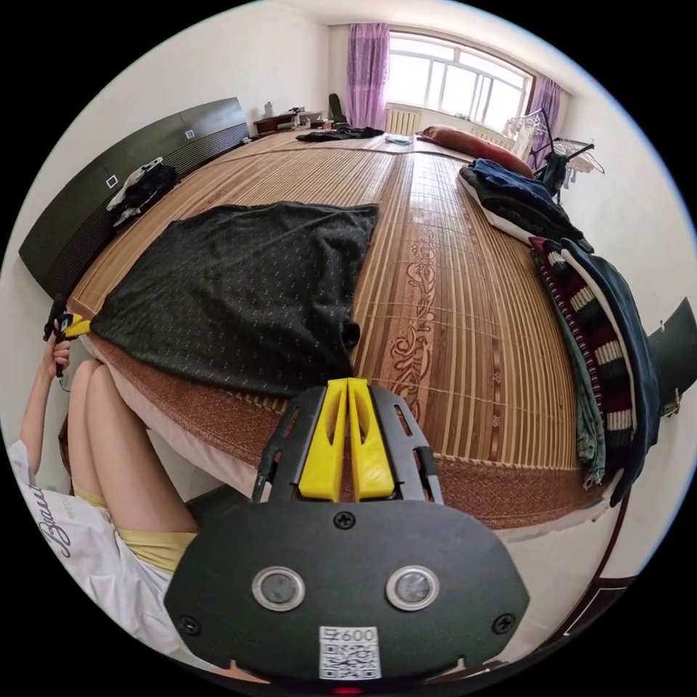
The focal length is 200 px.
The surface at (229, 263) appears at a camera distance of 34.4 centimeters.
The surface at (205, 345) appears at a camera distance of 27.0 centimeters.
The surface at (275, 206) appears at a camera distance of 41.3 centimeters.
